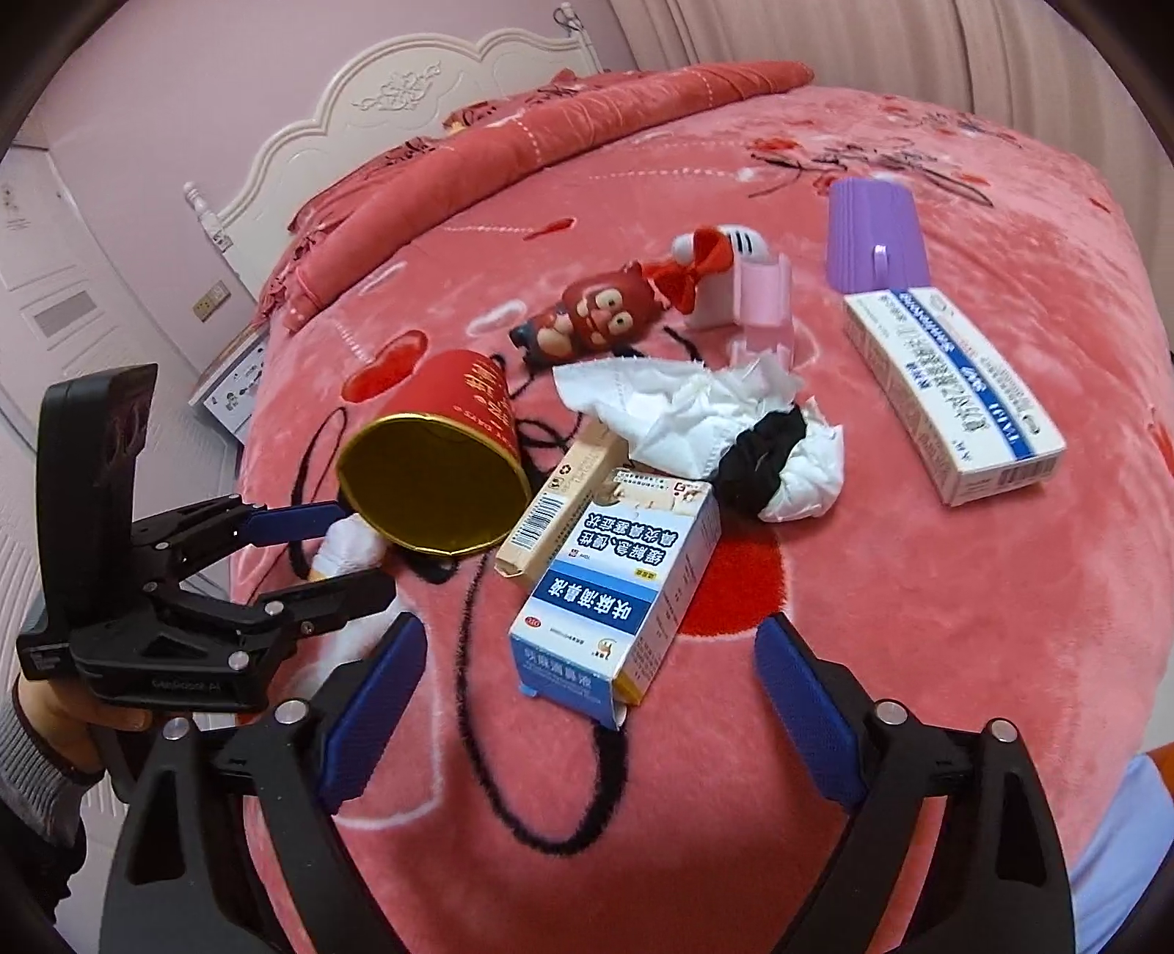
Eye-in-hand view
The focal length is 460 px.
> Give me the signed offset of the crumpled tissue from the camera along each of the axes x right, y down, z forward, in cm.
(3.1, -2.7, 13.7)
